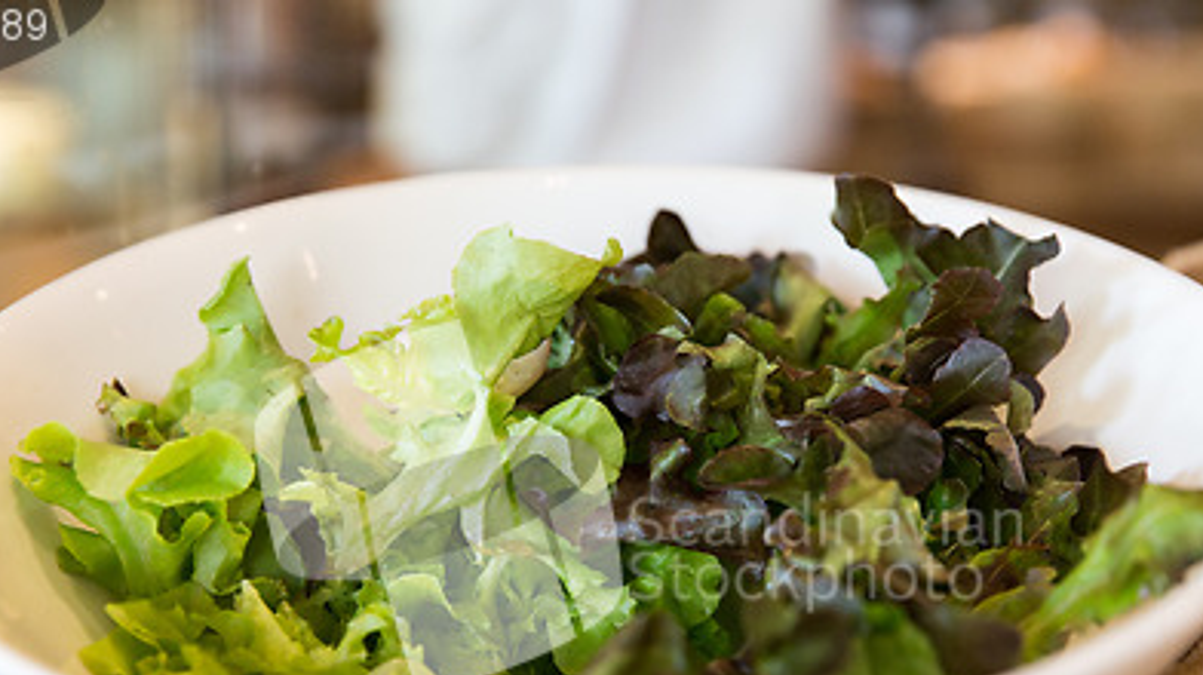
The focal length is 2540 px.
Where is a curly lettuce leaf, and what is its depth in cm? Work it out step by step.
Location: (145, 507)
Endpoints: (16, 480), (253, 526)
Size in pixels = √((253 - 16)² + (526 - 480)²) = 241 px
Actual size ≈ 5.8 cm
Distance = focal length · actual size / size in pixels = 2540 · 5.8 / 241 = 61.1 cm
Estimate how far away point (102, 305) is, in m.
0.678
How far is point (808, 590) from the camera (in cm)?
54.7
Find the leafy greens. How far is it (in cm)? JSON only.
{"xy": [612, 501], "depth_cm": 60.5}
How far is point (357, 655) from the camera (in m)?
0.591
